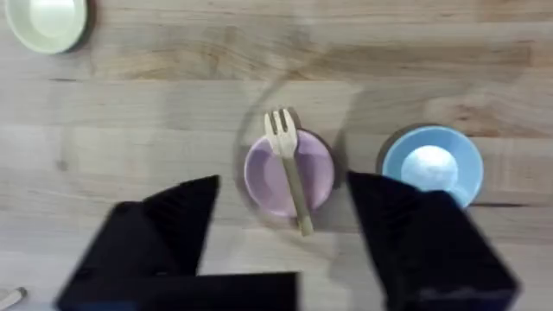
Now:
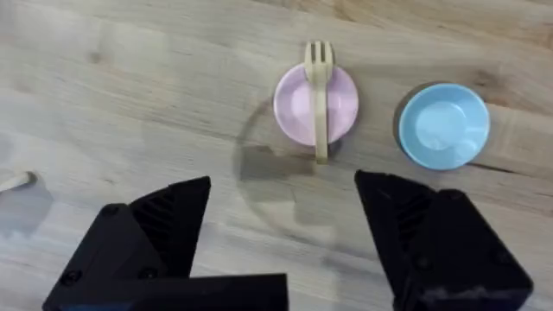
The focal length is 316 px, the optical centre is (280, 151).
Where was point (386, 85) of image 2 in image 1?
[360, 138]
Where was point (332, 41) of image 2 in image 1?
[291, 105]
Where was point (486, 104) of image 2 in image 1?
[474, 139]
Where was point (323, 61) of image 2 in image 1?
[285, 129]
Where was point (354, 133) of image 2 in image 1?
[337, 194]
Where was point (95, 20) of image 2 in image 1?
[54, 128]
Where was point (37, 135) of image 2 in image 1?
[22, 250]
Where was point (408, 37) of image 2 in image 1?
[371, 85]
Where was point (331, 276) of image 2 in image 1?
out of view
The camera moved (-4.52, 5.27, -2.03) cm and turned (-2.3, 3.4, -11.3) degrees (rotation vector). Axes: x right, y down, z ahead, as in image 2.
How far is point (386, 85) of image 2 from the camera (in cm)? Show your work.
Same point in image 1: (360, 138)
Lens distortion: small
With the camera's turn undone = (360, 138) rotated by (2.3, -3.4, 11.3) degrees = (343, 140)
Disparity in y = 140 - 85 = 55 px
Pixels from centre = 140 - 151 = -11 px
Depth = (focal length × move down - pixels from centre × move ahead) / disparity = (316 × 5.27 - (-11) × (-2.03)) / 55 = (1665.32 - 22.33) / 55 = 1642.99 / 55 = 29.9 cm
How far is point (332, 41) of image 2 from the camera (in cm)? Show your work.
Same point in image 1: (291, 105)
Lens distortion: small
With the camera's turn undone = (291, 105) rotated by (2.3, -3.4, 11.3) degrees = (282, 93)
Disparity in y = 93 - 41 = 52 px
Pixels from centre = 93 - 151 = -58 px
Depth = (focal length × move down - pixels from centre × move ahead) / disparity = (316 × 5.27 - (-58) × (-2.03)) / 52 = (1665.32 - 117.74) / 52 = 1547.58 / 52 = 29.8 cm
